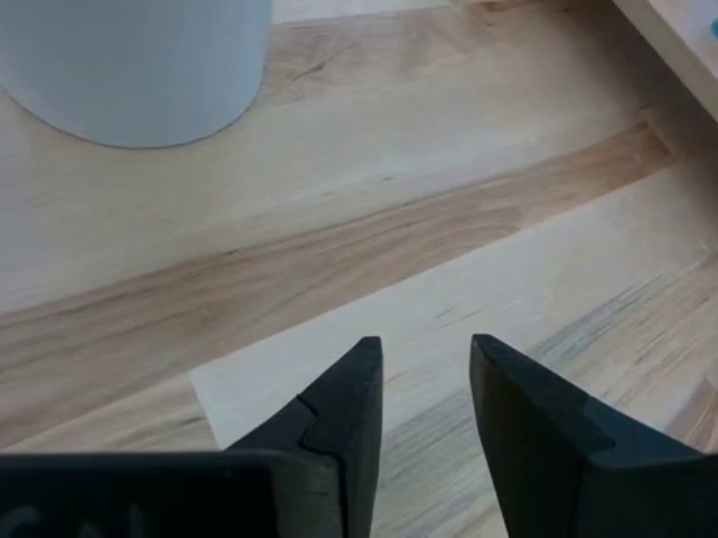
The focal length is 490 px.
Euclidean the white plant pot at pixel (123, 67)–the surface at (65, 313) (cm): 7
the surface at (617, 35) camera range (cm): 28
the white plant pot at pixel (123, 67) range from camera (cm): 13
